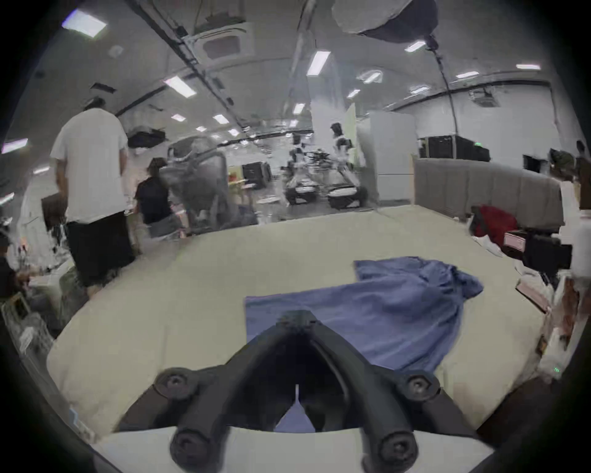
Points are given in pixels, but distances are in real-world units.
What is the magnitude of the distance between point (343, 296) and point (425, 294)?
206 mm

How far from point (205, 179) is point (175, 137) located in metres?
7.49

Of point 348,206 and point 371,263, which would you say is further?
point 348,206

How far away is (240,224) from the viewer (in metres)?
1.29

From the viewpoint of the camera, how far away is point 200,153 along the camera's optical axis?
92.2 centimetres

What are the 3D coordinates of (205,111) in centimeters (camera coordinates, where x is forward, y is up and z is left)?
(538.3, 518.7, 373.0)

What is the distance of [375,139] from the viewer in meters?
2.60

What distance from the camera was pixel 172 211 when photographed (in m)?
1.34

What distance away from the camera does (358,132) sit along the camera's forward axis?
10.641 ft

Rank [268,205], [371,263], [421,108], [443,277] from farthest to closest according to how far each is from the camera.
[421,108] → [268,205] → [371,263] → [443,277]

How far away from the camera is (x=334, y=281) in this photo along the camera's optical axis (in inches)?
18.72

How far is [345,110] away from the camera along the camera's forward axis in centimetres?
478.8

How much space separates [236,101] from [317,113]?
12.928 ft

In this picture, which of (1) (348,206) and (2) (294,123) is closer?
(1) (348,206)

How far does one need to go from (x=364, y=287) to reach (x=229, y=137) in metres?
8.42

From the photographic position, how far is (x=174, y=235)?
1.37 m

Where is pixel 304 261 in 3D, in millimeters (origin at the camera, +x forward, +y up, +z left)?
(604, -85, -29)

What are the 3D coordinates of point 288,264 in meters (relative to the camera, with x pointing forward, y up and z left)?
(0.599, -0.096, 0.024)

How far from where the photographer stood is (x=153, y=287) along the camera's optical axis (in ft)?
1.75

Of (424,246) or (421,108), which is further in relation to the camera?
(421,108)

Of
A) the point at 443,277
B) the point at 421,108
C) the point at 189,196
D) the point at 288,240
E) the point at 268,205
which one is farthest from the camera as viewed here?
the point at 421,108

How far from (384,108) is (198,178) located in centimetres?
870.6

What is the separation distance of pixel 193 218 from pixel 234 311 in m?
1.05
